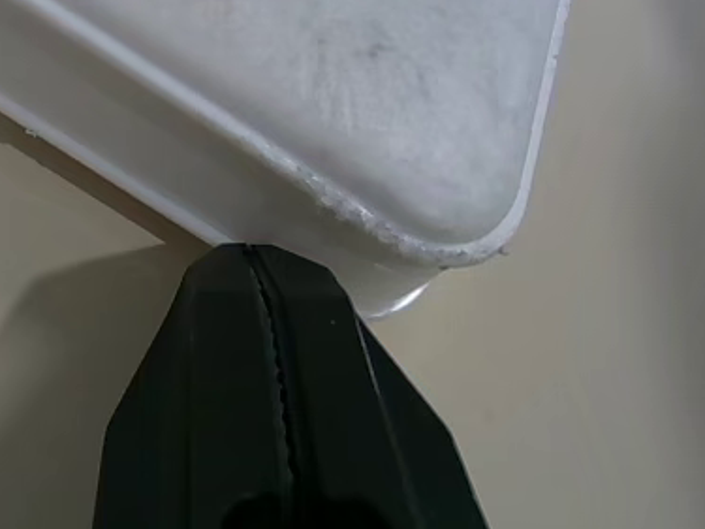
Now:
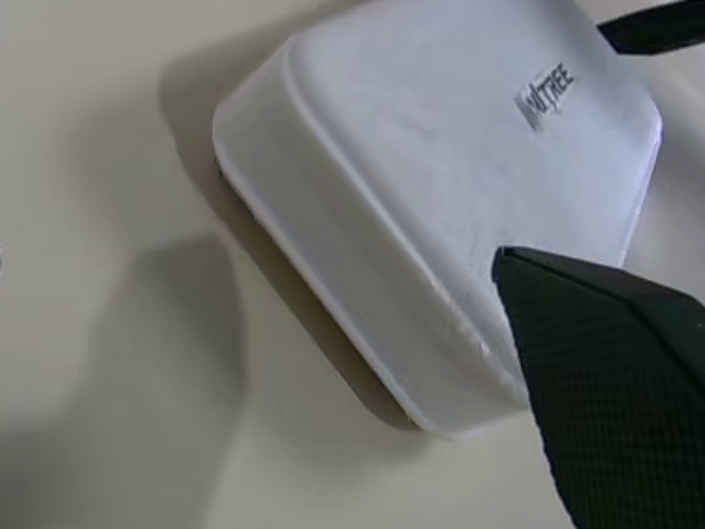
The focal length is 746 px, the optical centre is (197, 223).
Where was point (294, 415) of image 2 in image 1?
hidden
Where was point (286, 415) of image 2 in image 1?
hidden
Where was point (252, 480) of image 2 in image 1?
hidden
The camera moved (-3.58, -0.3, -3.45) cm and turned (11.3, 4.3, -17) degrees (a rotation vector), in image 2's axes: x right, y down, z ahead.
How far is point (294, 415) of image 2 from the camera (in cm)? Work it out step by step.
In image 1: hidden, so can't triangulate
Estimated depth: about 13.8 cm
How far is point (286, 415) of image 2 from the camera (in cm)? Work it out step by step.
In image 1: hidden, so can't triangulate
Estimated depth: about 13.7 cm
